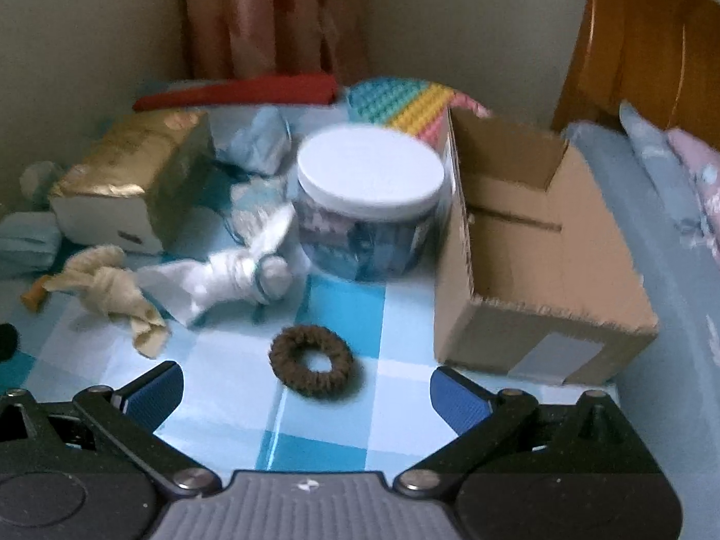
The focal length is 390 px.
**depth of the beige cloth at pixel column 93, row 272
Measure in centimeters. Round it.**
Somewhere near 22 centimeters.

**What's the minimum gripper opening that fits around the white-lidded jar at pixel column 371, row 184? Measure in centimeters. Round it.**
About 9 centimeters.

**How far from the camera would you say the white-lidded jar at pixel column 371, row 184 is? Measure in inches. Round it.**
Roughly 9 inches from the viewpoint.

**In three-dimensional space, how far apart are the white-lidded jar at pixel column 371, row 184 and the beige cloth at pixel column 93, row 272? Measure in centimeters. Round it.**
Straight line: 19 centimeters.

